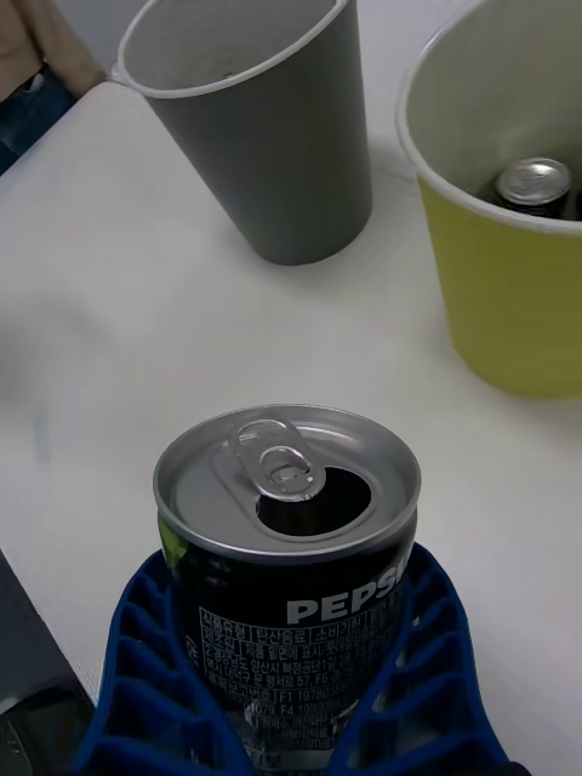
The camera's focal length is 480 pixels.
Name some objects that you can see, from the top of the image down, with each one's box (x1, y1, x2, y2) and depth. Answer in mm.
1. yellow-green bucket: [398, 0, 582, 396], 324 mm
2. gray bucket: [119, 0, 371, 264], 348 mm

